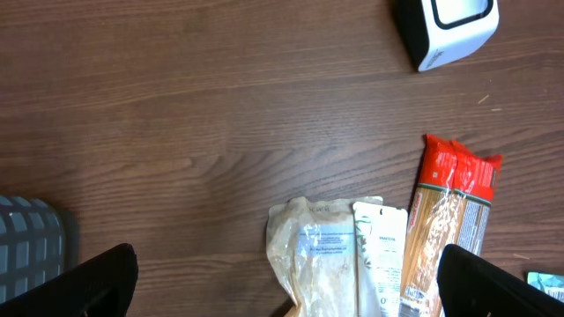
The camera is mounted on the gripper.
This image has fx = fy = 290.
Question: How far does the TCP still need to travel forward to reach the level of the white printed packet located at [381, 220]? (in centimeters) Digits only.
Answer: 20.1

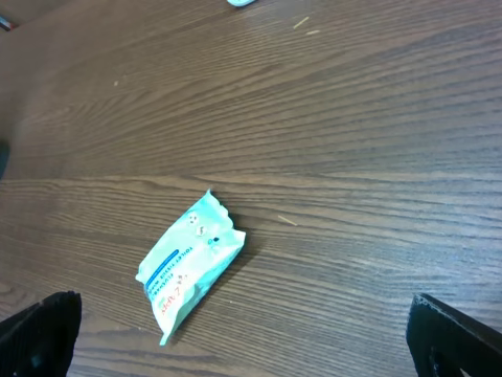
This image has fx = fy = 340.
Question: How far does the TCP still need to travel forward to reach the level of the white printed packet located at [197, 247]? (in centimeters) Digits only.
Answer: 17.9

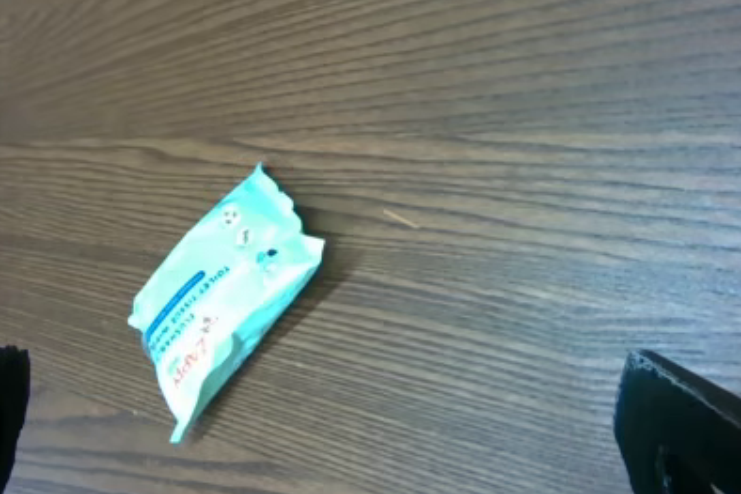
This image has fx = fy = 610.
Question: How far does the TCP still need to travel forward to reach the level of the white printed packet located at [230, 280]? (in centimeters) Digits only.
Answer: 17.6

